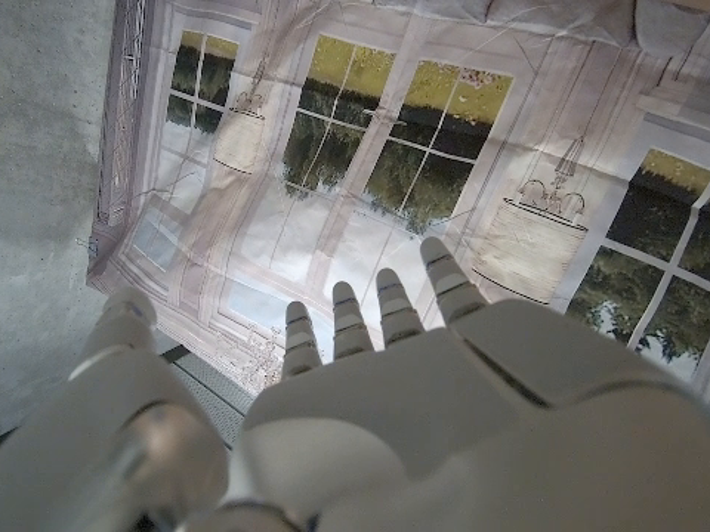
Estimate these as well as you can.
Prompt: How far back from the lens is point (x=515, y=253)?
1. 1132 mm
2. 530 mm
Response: 2

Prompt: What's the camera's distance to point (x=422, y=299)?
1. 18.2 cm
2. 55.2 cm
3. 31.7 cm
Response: 2

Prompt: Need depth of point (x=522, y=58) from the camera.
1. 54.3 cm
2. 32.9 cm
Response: 1

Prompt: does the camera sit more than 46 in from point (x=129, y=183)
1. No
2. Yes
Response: 1

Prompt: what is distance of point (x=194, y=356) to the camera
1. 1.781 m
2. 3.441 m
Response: 1

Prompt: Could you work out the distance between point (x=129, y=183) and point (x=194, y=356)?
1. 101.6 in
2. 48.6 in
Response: 2

